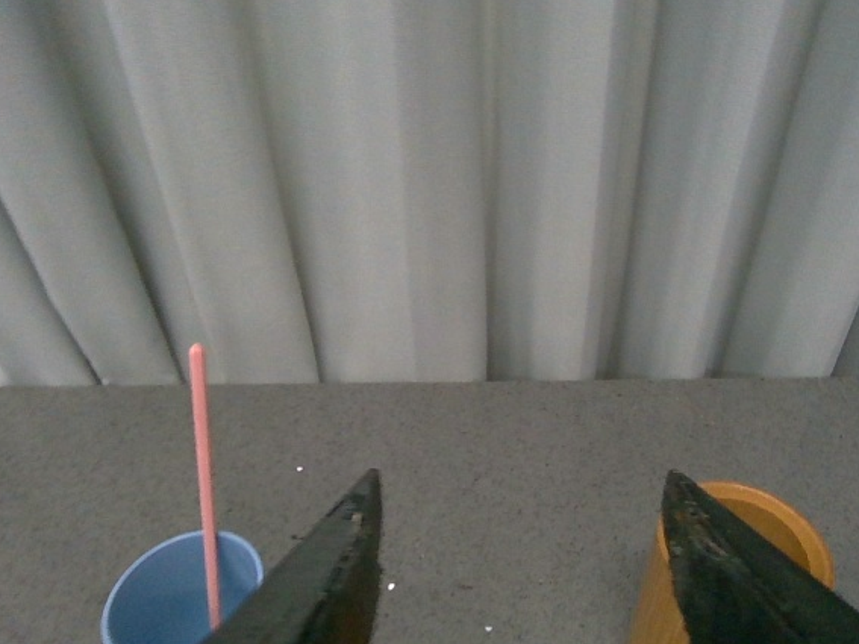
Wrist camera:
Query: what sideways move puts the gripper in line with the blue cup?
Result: left: 7.0 in
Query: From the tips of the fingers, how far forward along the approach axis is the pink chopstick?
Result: 6.8 in
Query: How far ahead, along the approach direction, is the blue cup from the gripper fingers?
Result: 5.5 in
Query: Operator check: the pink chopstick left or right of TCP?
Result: left
